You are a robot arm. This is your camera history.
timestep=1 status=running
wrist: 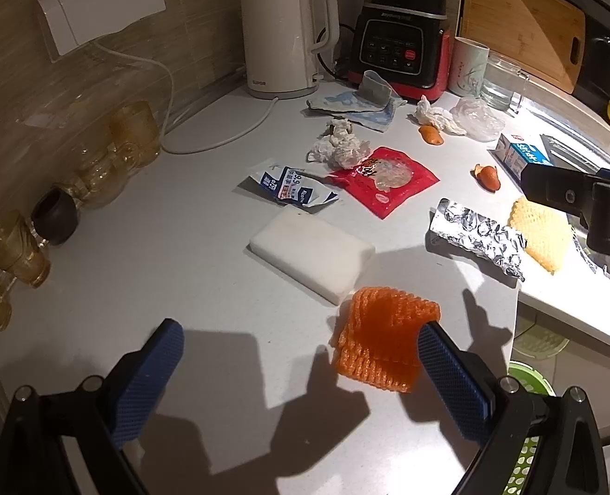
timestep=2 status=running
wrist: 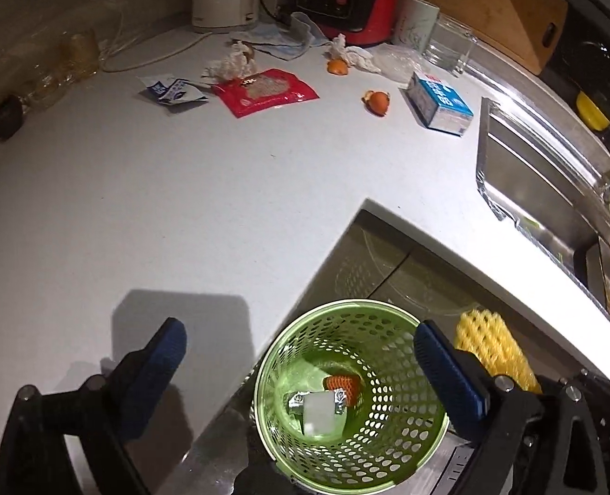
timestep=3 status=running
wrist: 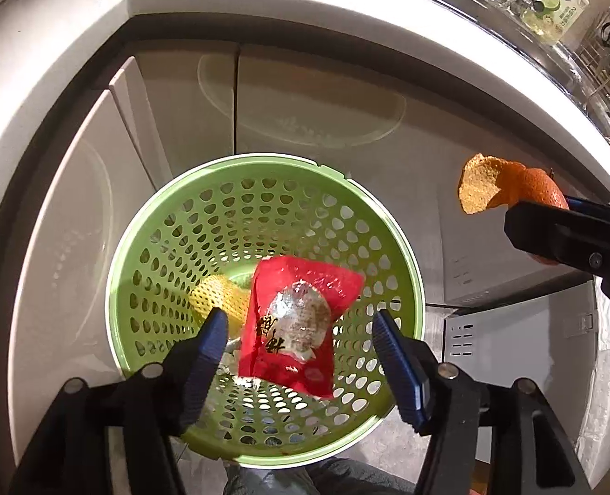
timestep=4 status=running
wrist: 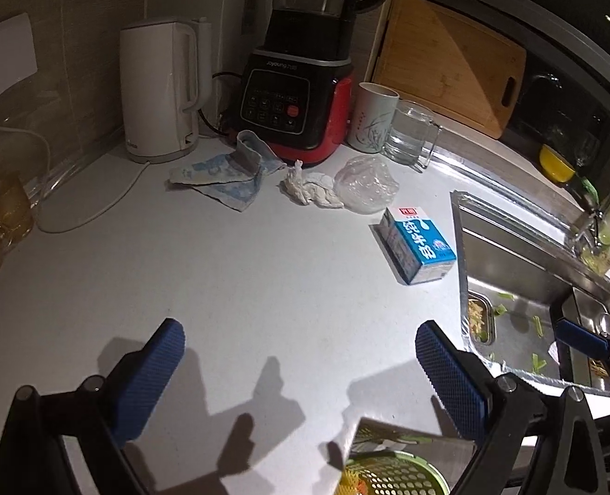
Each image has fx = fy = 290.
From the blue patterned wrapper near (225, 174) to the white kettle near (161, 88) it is 18.3 cm.
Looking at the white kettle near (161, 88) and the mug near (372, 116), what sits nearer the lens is the white kettle.
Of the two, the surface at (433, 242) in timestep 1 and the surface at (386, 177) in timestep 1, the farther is the surface at (386, 177) in timestep 1.
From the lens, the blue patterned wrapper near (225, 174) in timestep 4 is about 43.8 cm away.
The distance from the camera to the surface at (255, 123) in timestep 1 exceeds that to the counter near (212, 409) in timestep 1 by 25.2 cm.
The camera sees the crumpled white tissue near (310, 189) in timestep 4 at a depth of 42.5 cm.
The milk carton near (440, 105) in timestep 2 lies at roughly 31.0 cm from the camera.
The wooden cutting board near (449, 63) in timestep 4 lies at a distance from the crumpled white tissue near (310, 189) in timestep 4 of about 54.1 cm.
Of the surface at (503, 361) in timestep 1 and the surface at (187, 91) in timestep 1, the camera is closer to the surface at (503, 361) in timestep 1.
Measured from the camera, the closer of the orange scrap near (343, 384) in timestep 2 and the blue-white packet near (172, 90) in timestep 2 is the blue-white packet.
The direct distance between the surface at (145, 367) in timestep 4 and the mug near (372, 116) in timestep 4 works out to 55.8 cm.
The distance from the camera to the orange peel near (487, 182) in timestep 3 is 9.7 cm.
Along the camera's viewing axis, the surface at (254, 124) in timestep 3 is 23.2 cm out.
